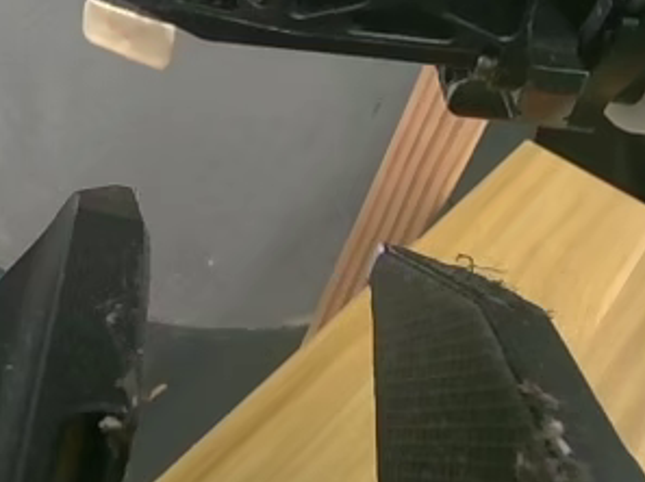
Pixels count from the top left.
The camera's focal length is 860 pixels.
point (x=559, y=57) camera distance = 13.0 cm
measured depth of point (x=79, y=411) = 6.2 cm
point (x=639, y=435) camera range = 38.9 cm
